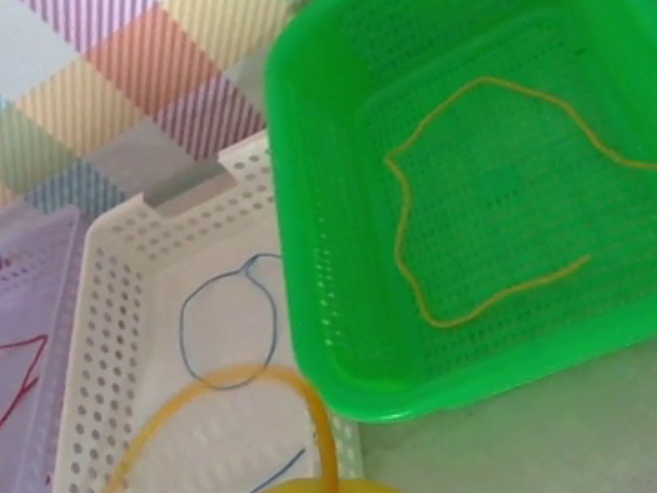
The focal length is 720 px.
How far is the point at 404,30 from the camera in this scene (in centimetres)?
60.0

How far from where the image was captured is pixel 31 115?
663 millimetres

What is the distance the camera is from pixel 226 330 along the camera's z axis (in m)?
0.592

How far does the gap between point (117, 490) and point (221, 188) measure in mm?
252

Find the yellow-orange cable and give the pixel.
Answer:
[237,375]

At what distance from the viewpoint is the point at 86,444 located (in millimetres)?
524

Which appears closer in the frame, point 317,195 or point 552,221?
point 552,221

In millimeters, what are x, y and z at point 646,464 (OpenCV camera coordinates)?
(172, 118, 385)

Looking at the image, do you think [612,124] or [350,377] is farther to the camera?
[612,124]

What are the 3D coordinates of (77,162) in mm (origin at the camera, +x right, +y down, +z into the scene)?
(-252, -84, 714)

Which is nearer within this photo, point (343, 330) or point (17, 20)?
point (343, 330)

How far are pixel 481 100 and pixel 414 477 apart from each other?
11.61 inches

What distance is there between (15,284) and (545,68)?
1.870 ft

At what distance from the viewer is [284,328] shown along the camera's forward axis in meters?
0.561

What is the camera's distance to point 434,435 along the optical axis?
1.493 ft

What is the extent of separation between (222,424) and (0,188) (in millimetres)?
369

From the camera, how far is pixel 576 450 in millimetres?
407

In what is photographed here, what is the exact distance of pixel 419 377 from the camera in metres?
0.474
